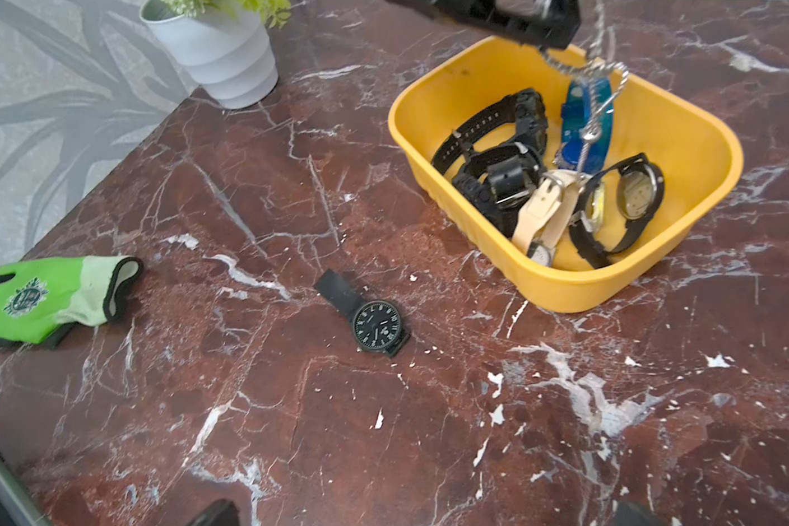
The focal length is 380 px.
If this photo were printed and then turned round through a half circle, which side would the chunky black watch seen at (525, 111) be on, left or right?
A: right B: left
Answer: B: left
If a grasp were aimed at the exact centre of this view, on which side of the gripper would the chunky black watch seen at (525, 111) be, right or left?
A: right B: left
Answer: A: right
